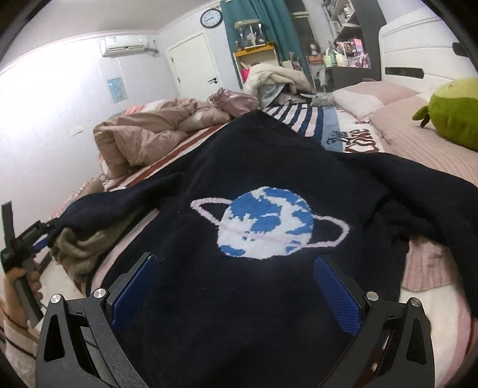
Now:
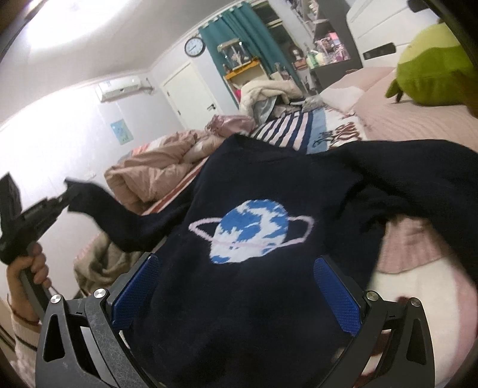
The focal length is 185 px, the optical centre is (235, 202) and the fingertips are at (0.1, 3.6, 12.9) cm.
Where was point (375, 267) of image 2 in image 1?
[400, 283]
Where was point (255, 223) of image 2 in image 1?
[274, 214]
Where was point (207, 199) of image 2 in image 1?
[215, 176]
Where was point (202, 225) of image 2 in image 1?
[208, 204]
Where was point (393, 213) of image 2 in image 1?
[416, 234]
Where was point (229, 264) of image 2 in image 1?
[248, 260]
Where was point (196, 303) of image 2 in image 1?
[202, 303]
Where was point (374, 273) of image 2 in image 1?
[397, 289]
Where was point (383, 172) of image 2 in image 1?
[413, 193]
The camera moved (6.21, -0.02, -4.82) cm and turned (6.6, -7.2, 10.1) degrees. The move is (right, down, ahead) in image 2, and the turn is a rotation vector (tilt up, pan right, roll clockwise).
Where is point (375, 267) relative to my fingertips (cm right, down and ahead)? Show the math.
Same point in image 1: (400, 283)
Lens distortion: too large to triangulate
Depth ≈ 14.2 cm
Right of the camera ≈ 14.7 cm
Down from the camera ≈ 6.7 cm
From the fingertips = (right, down, depth) - fingertips = (14.7, 6.7, 14.2) - (0.1, 3.6, 12.9) = (14.6, 3.1, 1.3) cm
Would closing now pinch that exact spot? no
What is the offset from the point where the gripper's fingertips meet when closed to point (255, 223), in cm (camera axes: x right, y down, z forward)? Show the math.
Same point in image 1: (274, 214)
Lens distortion: small
Corrected for the turn = (274, 214) rotated by (-6.6, 7.2, -10.1) degrees = (303, 227)
Disparity in x = 303 - 255 = 48 px
Pixels from centre = 303 - 235 = 68 px
Depth = (focal length · move right - pixels from centre · move ahead) / disparity = (185 · 6.21 - 68 · (-4.82)) / 48 = (1148.85 - (-327.76)) / 48 = 1476.61 / 48 = 30.8 cm
Right of the camera = (x - centre x) · depth / focal length = (255 - 235) · 30.8 / 185 = 3.3 cm
Down from the camera = (y - centre y) · depth / focal length = (223 - 202) · 30.8 / 185 = 3.5 cm
From the fingertips = (right, down, depth) - fingertips = (3.3, 3.5, 30.8) - (0.1, 3.6, 12.9) = (3.2, -0.1, 17.9) cm
Would closing now pinch that exact spot? no
